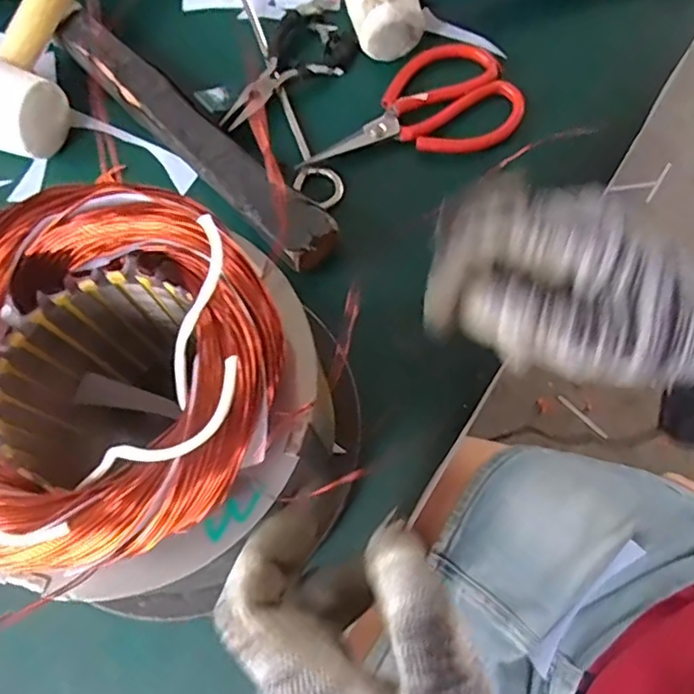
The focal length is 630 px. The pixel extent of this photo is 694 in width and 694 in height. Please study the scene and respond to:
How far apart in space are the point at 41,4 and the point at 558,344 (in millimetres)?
429

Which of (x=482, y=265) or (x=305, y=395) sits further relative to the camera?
(x=305, y=395)

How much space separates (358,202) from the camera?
42.5 cm

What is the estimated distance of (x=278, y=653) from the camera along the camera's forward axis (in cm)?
19.2

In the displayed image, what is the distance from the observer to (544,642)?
0.47 metres

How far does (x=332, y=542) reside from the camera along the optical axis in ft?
1.11

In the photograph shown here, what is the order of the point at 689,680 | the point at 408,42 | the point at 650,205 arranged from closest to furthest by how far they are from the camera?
the point at 689,680 → the point at 408,42 → the point at 650,205

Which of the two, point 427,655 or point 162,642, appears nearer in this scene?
point 427,655

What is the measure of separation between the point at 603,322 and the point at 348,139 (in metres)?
0.26

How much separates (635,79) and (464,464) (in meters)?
0.34

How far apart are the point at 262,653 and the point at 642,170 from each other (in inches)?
49.99

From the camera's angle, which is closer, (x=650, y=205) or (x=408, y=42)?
(x=408, y=42)

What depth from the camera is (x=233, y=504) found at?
9.04 inches

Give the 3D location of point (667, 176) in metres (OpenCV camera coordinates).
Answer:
(0.635, -0.338, 1.206)

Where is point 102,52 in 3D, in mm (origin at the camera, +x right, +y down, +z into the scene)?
(-169, -205, 445)

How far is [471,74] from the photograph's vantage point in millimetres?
454

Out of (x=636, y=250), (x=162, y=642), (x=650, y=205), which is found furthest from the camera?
(x=650, y=205)

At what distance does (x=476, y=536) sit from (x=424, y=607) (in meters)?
0.33

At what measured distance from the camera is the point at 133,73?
1.440ft

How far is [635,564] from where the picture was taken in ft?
1.49

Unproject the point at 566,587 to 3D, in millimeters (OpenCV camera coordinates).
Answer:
(165, 181, 461)

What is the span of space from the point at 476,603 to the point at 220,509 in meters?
0.31

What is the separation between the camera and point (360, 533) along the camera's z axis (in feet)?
1.13
